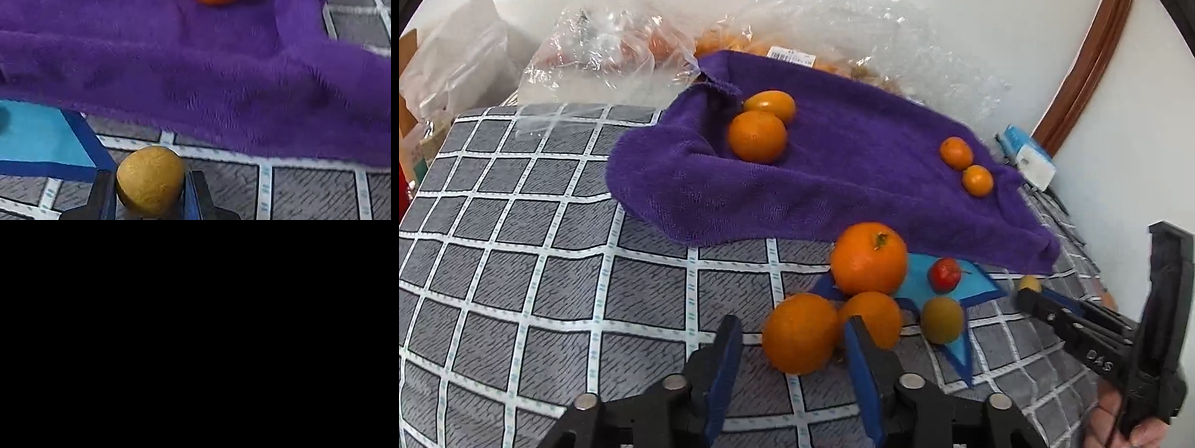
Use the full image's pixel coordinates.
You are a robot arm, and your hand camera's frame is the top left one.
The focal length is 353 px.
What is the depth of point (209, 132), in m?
0.143
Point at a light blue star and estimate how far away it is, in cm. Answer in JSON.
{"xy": [24, 140], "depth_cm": 15.6}
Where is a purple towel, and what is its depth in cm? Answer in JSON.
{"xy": [98, 24], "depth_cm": 20.2}
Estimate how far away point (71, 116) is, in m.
0.163
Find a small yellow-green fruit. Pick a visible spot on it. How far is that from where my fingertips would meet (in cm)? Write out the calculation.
Where the fingertips would meet: pixel (152, 189), depth ≈ 12.9 cm
Small yellow-green fruit: pixel (150, 181), depth ≈ 11.1 cm
Forward = object depth − fingertip depth = 11.1 − 12.9 = -1.8 cm
Right of the fingertips ≈ -0.1 cm
Down from the fingertips ≈ -0.8 cm
Total distance = √(forward² + right² + down²) = √((-1.8)² + (-0.1)² + (-0.8)²) = 2.0 cm
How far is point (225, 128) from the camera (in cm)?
13.9
